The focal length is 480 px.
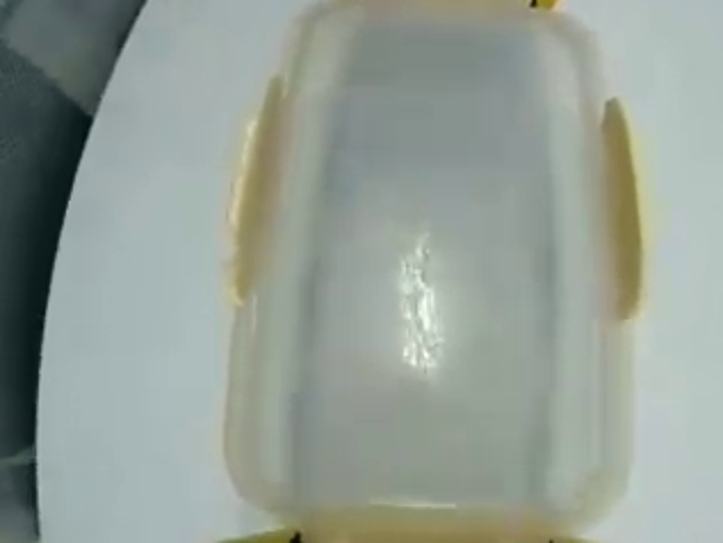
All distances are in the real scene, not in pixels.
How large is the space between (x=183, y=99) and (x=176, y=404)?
0.170 meters

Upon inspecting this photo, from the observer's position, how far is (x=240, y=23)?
0.269 m

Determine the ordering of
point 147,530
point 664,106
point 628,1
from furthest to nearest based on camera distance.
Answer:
1. point 628,1
2. point 664,106
3. point 147,530

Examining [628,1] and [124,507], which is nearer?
[124,507]

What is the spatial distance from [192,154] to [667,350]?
0.842ft

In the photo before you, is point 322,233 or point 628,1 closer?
point 322,233

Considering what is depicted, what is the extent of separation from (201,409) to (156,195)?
11.5 centimetres

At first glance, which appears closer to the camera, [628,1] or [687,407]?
[687,407]

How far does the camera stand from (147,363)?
0.714 ft

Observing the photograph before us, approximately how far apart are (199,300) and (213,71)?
137 millimetres

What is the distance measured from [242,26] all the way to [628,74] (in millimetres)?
229

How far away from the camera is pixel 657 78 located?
0.741ft

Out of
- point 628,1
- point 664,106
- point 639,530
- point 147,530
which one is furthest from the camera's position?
point 628,1

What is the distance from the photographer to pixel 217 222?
0.760 ft

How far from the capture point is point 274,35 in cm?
26.2

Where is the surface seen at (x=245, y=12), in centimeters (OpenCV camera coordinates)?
(-7.7, -16.6, 27.2)

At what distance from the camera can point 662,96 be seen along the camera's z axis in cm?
22.2

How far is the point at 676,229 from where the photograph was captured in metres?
0.201

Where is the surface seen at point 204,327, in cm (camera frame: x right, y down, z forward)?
(-7.4, 2.5, 21.8)

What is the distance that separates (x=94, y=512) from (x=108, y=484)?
0.065 feet

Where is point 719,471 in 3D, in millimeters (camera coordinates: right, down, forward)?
(167, 90, 167)

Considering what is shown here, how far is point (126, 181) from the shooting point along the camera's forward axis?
0.248 metres

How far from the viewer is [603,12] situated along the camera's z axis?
0.796 feet
